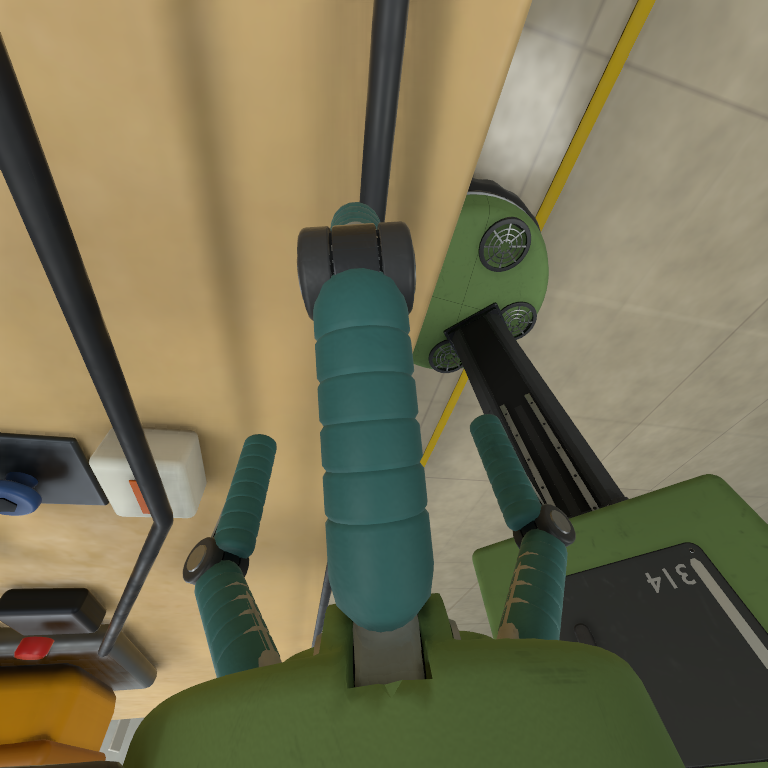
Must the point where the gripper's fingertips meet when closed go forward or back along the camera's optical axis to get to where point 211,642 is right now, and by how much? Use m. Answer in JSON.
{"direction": "back", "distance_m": 0.046}

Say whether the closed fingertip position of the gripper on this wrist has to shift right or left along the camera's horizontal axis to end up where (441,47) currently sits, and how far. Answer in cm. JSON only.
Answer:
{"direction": "right", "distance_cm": 3.7}

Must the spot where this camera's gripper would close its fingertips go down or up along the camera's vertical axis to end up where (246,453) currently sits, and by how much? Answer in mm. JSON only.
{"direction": "down", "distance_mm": 29}

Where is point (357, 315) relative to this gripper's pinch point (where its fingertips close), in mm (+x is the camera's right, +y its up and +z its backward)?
(2, 8, 90)

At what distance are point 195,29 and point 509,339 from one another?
32.79 inches

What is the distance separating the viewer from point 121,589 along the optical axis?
0.593 m

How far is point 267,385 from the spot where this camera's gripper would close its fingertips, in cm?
21.7

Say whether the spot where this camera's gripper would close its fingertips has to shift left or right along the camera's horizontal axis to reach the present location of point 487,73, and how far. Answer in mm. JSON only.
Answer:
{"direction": "right", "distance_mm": 64}

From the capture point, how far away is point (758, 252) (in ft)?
3.993

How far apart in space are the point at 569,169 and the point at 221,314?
1.138 m

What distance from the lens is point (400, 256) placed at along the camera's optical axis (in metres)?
0.045

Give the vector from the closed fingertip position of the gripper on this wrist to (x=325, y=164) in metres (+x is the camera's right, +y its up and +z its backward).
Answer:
(-0.031, 0.137, -0.078)

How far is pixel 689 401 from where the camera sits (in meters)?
1.731

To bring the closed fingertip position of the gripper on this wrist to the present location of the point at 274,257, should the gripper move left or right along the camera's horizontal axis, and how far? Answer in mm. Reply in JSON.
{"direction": "left", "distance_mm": 74}

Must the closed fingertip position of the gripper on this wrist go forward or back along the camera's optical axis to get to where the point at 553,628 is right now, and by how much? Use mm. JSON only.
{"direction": "back", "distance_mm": 50}

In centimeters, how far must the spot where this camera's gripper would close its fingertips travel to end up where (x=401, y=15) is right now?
16.3

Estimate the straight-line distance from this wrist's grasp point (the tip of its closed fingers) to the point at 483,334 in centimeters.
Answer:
86.5

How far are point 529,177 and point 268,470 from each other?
1177mm

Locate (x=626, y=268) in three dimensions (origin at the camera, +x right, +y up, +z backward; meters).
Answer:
(0.877, 0.418, -1.213)

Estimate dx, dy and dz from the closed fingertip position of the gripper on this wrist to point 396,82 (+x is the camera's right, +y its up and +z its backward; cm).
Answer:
(1.2, 14.5, -2.9)
